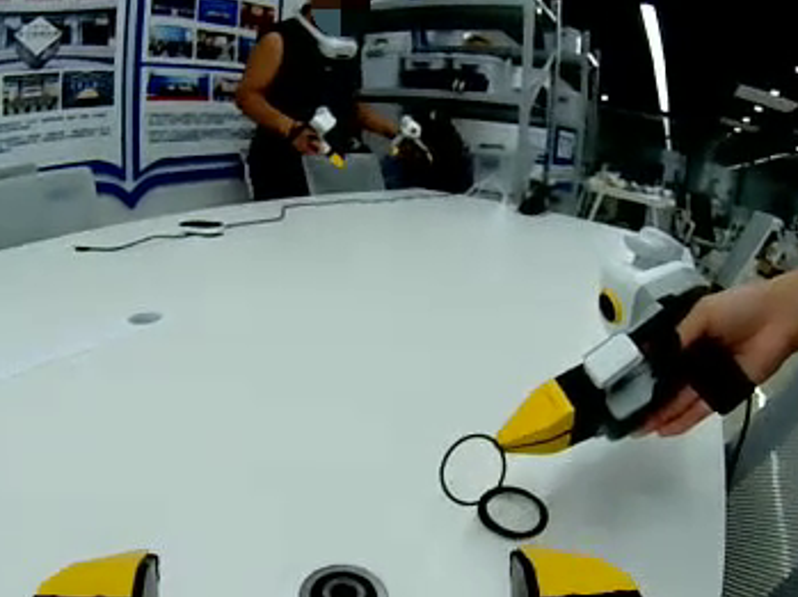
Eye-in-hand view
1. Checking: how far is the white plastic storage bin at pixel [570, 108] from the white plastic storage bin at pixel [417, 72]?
About 130.4 cm
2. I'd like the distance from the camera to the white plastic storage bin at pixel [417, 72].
About 239.7 cm
